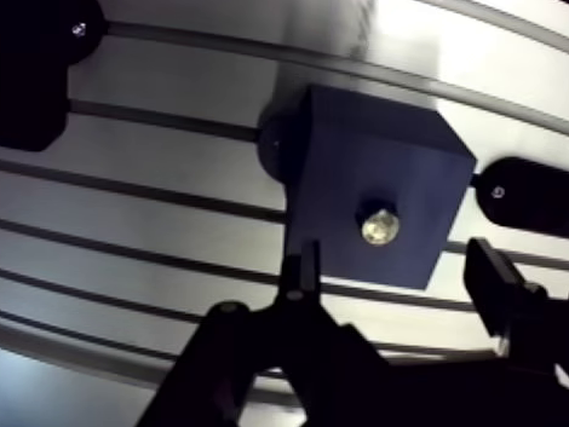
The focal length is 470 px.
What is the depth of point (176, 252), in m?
0.302
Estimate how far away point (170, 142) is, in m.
0.264
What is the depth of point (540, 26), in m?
0.229
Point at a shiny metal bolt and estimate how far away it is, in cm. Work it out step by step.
Pixel: (383, 224)
Edge pixels: (367, 241), (394, 214)
Size in pixels = √((394 - 367)² + (241 - 214)²) = 38 px
Actual size ≈ 1.6 cm
Depth = focal length × actual size / size in pixels = 470 × 1.6 / 38 = 19.8 cm
